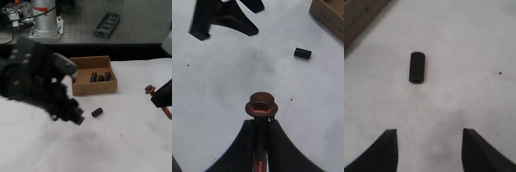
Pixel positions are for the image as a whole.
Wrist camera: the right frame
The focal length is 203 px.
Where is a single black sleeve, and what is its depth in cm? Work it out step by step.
Location: (417, 68)
Opposite edges: (416, 84), (418, 52)
Size in the image = sqrt((418 - 416)^2 + (84 - 52)^2) = 32 px
Actual size ≈ 3.9 cm
Distance from the camera = focal length * actual size / size in the image = 203 * 3.9 / 32 = 24.7 cm
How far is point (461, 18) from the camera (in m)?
0.277
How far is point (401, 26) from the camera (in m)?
0.270
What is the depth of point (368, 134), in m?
0.224
